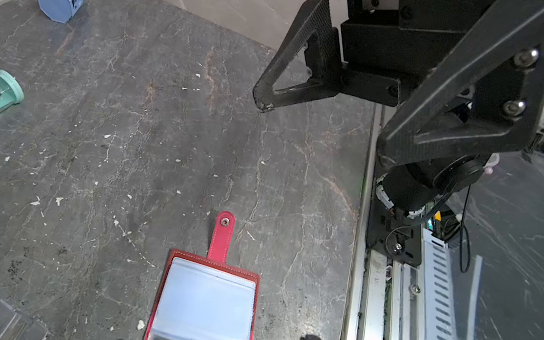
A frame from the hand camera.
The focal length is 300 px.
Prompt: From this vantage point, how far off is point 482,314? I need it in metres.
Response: Around 0.426 metres.

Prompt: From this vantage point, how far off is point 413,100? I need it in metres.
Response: Around 0.139 metres.

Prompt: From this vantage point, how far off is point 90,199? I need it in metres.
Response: Around 0.332 metres.

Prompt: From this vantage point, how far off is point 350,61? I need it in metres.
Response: Around 0.242 metres.

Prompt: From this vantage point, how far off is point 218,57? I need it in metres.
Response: Around 0.595 metres.

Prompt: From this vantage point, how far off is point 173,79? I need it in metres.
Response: Around 0.514 metres.

